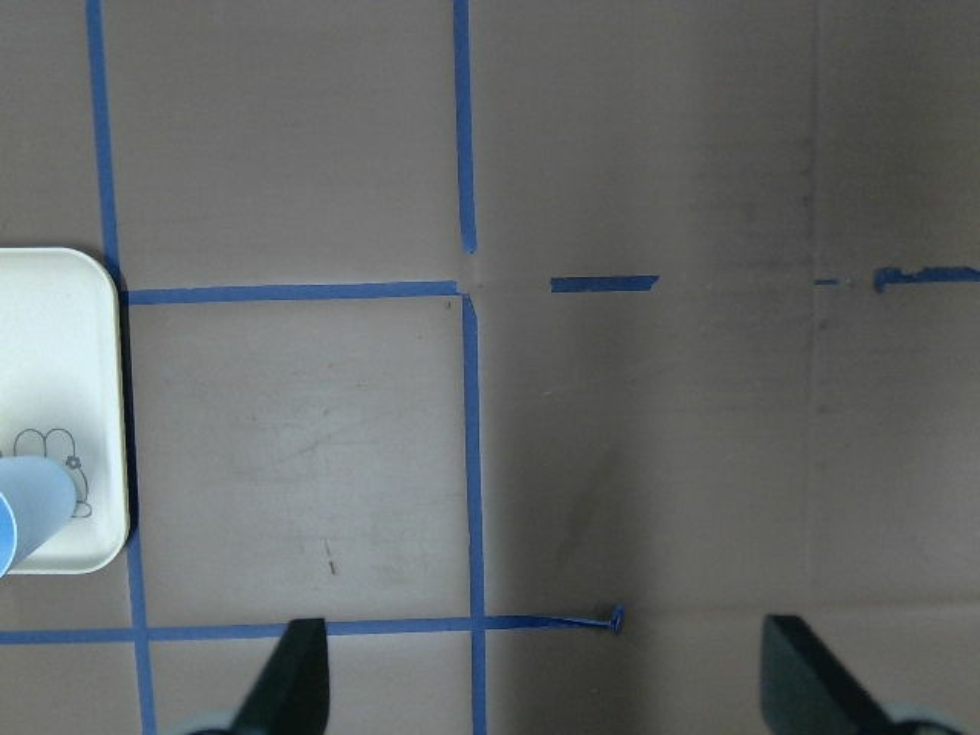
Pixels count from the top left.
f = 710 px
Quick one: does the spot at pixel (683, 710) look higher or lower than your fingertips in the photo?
lower

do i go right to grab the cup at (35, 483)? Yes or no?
no

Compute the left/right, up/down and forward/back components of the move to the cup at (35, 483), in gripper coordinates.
left by 0.303 m, down by 0.044 m and forward by 0.285 m

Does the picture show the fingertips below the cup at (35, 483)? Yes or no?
yes

